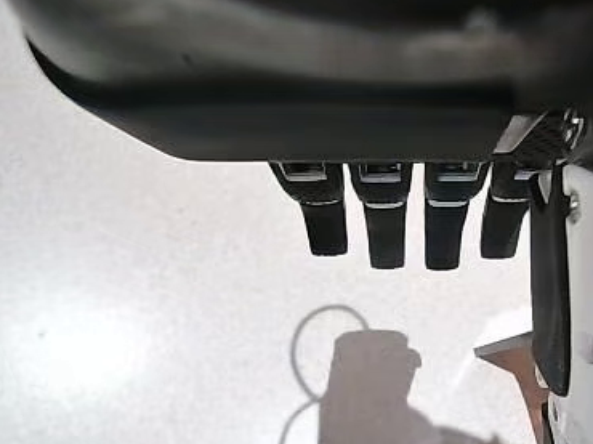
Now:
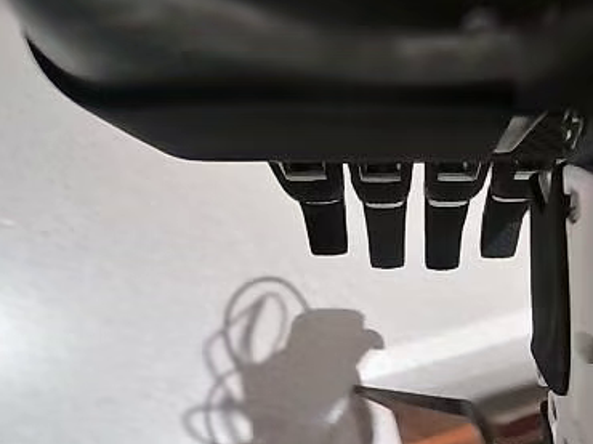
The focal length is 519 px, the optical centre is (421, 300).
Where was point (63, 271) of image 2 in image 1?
[196, 243]
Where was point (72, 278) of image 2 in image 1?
[204, 248]
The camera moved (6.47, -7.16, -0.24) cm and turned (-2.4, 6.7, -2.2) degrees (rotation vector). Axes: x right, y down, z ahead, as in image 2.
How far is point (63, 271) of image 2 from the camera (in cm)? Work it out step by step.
Match in image 1: (196, 243)
Lens distortion: small
Without the rotation = (196, 243) rotated by (2.4, -6.7, 2.2) degrees = (121, 206)
Shift in y = 206 - 271 = -65 px
Pixels from centre = 206 - 300 = -94 px
Depth = (focal length * move down - pixels from centre * move ahead) / shift = (519 * (-7.16) - (-94) * (-0.24)) / (-65) = (-3716.04 - 22.56) / (-65) = -3738.6 / (-65) = 57.5 cm
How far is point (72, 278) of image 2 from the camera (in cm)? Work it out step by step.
Match in image 1: (204, 248)
Lens distortion: small
Without the rotation = (204, 248) rotated by (2.4, -6.7, 2.2) degrees = (130, 212)
Shift in y = 212 - 278 = -66 px
Pixels from centre = 212 - 300 = -88 px
Depth = (focal length * move down - pixels from centre * move ahead) / shift = (519 * (-7.16) - (-88) * (-0.24)) / (-66) = (-3716.04 - 21.12) / (-66) = -3737.16 / (-66) = 56.6 cm
